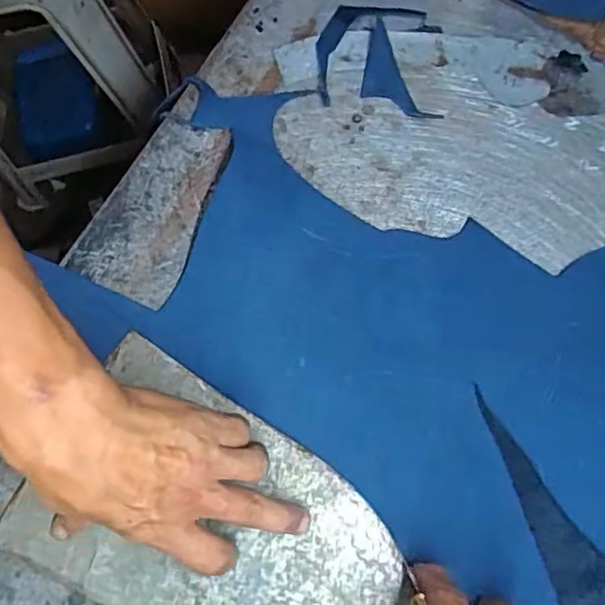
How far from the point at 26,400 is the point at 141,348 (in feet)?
0.455

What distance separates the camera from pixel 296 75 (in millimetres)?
463

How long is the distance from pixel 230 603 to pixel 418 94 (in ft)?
1.240

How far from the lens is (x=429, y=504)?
1.311 ft

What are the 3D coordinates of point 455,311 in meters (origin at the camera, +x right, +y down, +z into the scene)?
(0.108, 0.005, 0.431)

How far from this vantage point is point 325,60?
465 millimetres

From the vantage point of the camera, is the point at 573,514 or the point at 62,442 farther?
the point at 573,514

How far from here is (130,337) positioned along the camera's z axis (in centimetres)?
41.5

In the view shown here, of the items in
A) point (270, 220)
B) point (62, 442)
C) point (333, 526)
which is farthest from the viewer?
point (270, 220)

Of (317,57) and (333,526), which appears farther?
(317,57)

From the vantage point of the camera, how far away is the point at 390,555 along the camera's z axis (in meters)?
0.394

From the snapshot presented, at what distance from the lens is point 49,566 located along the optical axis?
389 millimetres

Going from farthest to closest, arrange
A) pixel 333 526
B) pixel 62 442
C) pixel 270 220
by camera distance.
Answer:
pixel 270 220 → pixel 333 526 → pixel 62 442

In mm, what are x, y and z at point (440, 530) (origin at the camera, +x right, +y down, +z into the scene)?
(86, 141, 394)

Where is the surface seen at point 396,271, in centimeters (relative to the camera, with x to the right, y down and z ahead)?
(6.7, -2.4, 43.6)

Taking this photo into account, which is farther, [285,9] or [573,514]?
[285,9]

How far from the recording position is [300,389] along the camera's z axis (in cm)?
41.8

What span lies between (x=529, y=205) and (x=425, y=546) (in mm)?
247

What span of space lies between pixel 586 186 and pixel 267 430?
0.966 feet

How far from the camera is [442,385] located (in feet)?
1.379

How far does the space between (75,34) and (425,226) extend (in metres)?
0.841

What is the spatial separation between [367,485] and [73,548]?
188 millimetres

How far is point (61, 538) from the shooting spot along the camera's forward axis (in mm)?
389
